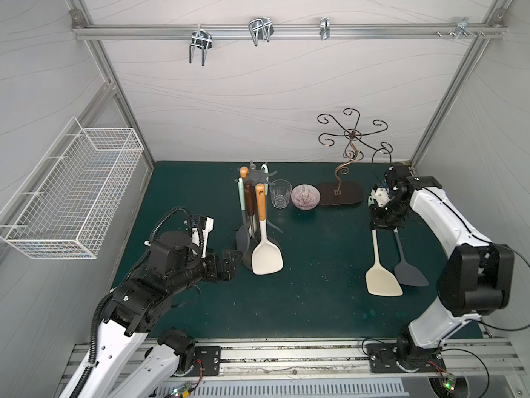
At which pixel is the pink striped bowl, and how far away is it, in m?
(305, 196), 1.101 m
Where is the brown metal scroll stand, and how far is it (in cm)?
(338, 192), 111.1 cm
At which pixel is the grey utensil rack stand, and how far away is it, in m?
(256, 176), 0.648 m
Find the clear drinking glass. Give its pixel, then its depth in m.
(280, 189), 1.085 m
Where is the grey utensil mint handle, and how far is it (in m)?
(242, 232), 0.885 m
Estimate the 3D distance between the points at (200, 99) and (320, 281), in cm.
77.5
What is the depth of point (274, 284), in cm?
89.1
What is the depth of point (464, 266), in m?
0.461
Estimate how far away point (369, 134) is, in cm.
88.1
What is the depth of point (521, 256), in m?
0.442
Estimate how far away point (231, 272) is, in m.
0.598
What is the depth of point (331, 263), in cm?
94.2
